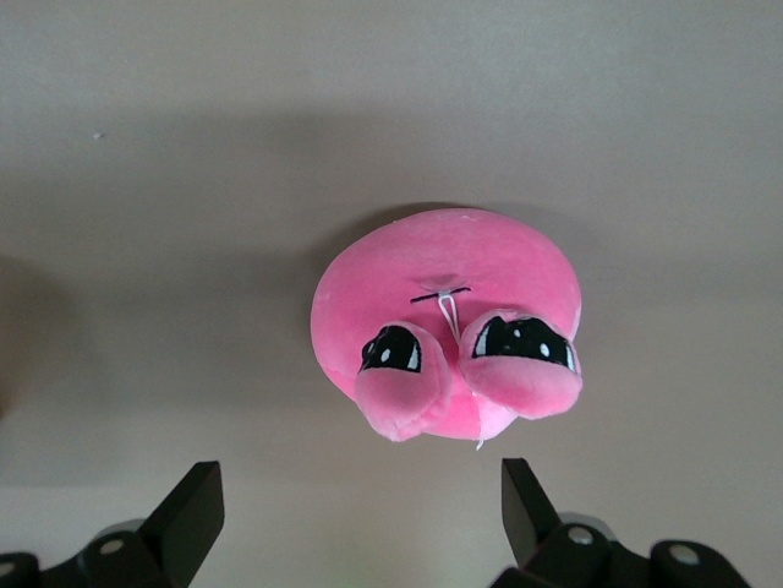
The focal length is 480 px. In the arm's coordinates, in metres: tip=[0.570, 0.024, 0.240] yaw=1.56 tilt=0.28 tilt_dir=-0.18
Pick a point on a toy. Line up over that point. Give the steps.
Toy: pixel (444, 319)
Where the gripper would land: (377, 362)
Error right in the picture ~ 0.034 m
Error up in the picture ~ 0.007 m
Picture right, in the arm's axes = (cos(yaw), sin(yaw)) = (cos(1.56), sin(1.56)) = (0.011, 1.000)
Picture up, in the arm's axes = (-sin(yaw), cos(yaw)) = (-1.000, 0.011)
Move = error right * picture right + error up * picture up = 0.034 * (0.011, 1.000) + 0.007 * (-1.000, 0.011) = (-0.007, 0.034) m
Goal = tip + move = (0.570, 0.024) + (-0.007, 0.034) = (0.563, 0.058) m
Distance to move = sqrt((-0.007)**2 + 0.034**2) = 0.035 m
Lined up before the move (within 0.02 m)? 0.035 >= 0.02, so no
